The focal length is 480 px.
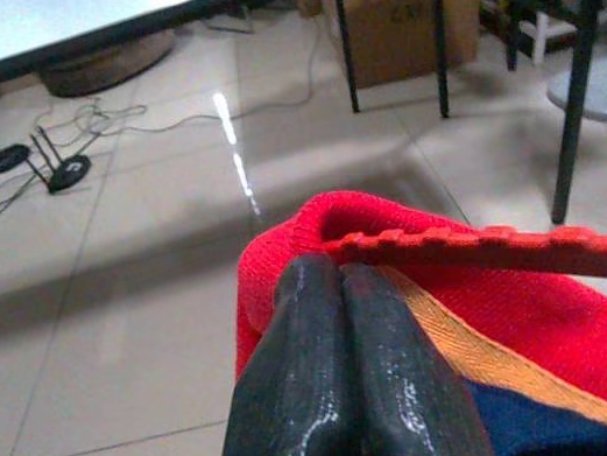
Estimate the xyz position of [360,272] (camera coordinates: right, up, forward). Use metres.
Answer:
(0.009, -0.007, 0.078)

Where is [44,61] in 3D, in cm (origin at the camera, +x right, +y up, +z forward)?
(-32.8, 21.1, 58.8)

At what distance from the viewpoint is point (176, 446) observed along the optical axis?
835 mm

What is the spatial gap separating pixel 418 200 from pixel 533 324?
105.0 cm

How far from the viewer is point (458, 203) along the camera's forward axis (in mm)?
1092

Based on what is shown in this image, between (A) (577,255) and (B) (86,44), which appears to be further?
(B) (86,44)

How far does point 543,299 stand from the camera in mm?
107

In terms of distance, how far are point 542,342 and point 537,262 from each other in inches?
1.49

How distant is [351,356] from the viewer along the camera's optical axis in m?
0.063

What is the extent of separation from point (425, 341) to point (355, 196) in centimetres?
6.1

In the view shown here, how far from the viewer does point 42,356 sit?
40.71 inches

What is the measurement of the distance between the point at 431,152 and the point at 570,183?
1.237 feet

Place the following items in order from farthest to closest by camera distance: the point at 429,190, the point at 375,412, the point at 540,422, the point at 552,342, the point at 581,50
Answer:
1. the point at 429,190
2. the point at 581,50
3. the point at 552,342
4. the point at 540,422
5. the point at 375,412

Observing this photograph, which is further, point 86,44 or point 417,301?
point 86,44

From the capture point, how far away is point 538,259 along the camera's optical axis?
74mm

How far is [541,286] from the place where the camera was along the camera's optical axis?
0.110m

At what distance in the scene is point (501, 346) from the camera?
3.80 inches

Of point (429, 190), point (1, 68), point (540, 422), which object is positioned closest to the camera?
point (540, 422)

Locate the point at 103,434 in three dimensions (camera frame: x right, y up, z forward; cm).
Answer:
(-37.9, -38.9, 87.8)

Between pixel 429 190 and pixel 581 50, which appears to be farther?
pixel 429 190

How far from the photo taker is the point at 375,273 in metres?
0.078

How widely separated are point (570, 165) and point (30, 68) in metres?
0.927
